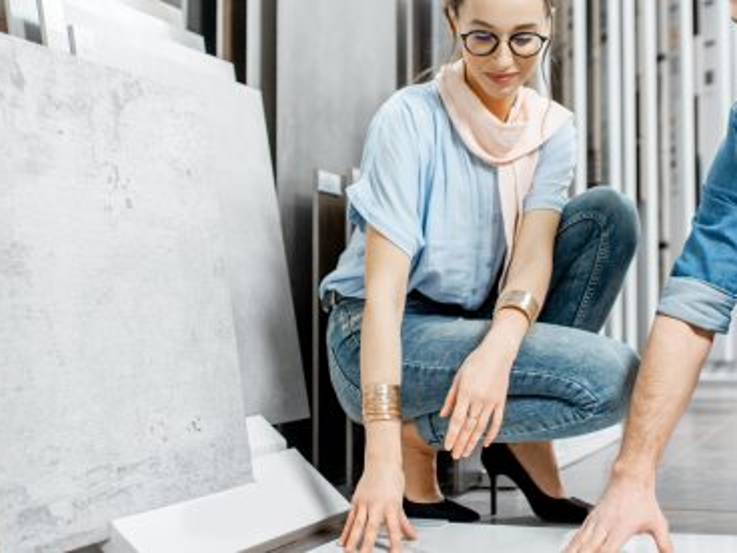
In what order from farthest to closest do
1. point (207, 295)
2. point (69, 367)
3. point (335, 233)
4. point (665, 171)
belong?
point (665, 171), point (335, 233), point (207, 295), point (69, 367)

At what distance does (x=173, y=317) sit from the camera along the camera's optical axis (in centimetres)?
158

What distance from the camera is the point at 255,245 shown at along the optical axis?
188cm

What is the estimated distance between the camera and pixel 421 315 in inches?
71.4

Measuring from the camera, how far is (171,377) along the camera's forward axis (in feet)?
5.10

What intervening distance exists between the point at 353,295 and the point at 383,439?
0.39 metres

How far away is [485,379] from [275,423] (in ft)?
1.72

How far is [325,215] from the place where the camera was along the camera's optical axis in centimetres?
206

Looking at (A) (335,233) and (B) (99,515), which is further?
(A) (335,233)

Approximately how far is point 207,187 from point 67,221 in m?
0.30

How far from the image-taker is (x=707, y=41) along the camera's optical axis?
4490mm

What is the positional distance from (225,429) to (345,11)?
0.88 m

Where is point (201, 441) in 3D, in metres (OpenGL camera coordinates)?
(-0.22, -0.22, -1.59)

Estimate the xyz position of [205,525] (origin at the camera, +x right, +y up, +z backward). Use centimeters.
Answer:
(-21, -32, -154)

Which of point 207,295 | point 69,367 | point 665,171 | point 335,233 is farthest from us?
point 665,171

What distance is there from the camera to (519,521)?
184cm

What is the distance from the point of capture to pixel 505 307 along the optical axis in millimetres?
1614

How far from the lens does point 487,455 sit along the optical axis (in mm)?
1909

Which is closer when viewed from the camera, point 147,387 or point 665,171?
point 147,387

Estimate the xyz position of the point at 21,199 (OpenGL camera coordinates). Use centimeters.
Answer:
(-39, 9, -136)

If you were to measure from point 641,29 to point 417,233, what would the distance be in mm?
2619

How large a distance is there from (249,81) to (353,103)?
285 millimetres

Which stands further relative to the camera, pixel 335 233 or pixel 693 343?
pixel 335 233
